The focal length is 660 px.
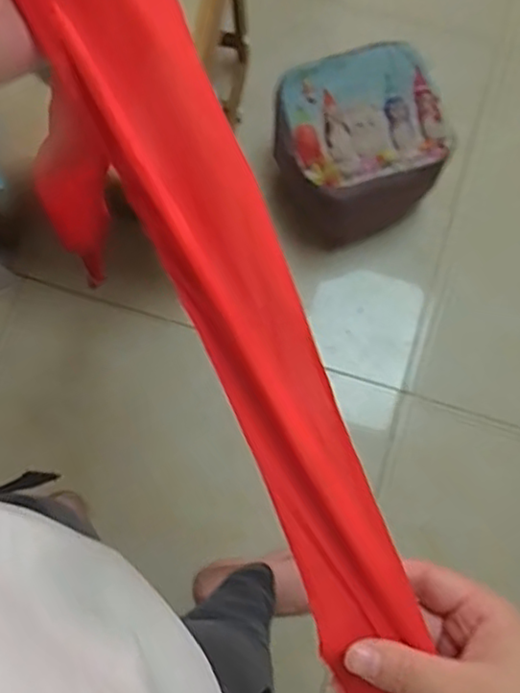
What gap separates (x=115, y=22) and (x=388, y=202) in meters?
0.962

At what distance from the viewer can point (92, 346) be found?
1.262 meters

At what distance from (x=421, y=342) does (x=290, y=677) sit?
671 millimetres

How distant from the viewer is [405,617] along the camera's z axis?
296 mm

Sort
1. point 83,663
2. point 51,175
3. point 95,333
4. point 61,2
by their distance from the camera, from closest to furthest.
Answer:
1. point 83,663
2. point 61,2
3. point 51,175
4. point 95,333

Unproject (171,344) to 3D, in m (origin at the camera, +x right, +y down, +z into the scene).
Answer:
(-0.170, -0.005, 1.254)

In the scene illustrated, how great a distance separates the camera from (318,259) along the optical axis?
133.7 centimetres

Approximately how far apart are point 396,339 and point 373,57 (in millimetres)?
533

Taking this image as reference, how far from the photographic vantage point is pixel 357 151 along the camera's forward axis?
3.672 ft

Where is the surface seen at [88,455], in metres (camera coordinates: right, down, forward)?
(-0.312, 0.198, 1.200)

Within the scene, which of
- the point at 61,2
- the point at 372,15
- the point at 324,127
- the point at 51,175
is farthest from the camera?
the point at 372,15

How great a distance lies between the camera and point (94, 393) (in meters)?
1.225

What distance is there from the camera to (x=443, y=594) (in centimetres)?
30.7

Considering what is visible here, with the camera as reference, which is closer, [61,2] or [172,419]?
[61,2]

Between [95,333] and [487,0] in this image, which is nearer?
[95,333]

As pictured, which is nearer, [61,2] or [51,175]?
[61,2]

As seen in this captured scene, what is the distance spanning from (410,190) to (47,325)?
743mm

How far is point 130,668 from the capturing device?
27.6cm

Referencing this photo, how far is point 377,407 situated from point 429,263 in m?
0.315

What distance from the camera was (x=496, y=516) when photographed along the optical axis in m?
1.388

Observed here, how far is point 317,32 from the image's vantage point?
4.801 feet

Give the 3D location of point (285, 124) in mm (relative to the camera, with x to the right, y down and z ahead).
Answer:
(44, -382, 1120)

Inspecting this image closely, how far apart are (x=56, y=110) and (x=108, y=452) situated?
2.202 ft
